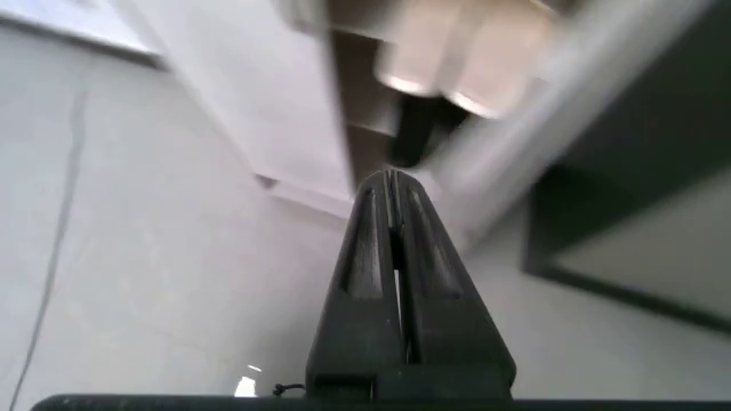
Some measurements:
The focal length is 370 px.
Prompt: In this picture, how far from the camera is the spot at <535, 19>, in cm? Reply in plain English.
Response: Measured from the camera, the spot at <535, 19> is 42.2 cm away.

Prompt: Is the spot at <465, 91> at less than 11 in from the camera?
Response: no

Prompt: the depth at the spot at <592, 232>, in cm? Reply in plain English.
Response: The spot at <592, 232> has a depth from the camera of 64.3 cm.

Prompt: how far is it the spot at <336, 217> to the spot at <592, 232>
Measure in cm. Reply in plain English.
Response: The distance from the spot at <336, 217> to the spot at <592, 232> is 61.0 cm.

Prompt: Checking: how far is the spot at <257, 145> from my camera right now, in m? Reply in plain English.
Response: In camera coordinates, the spot at <257, 145> has a depth of 0.786 m.

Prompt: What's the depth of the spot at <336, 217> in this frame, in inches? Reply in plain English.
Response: In camera coordinates, the spot at <336, 217> has a depth of 40.6 in.

